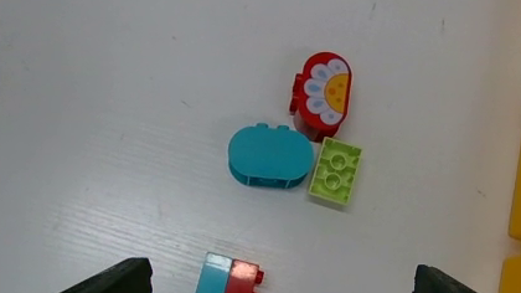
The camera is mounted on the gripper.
Query: State whether the light green lego near (x=336, y=168) appears to the left or right of the gripper in the photo.
Result: right
Query: Would translating the gripper in the image's +x direction increase its horizontal distance from the teal rounded lego near (x=272, y=158)?
Result: yes
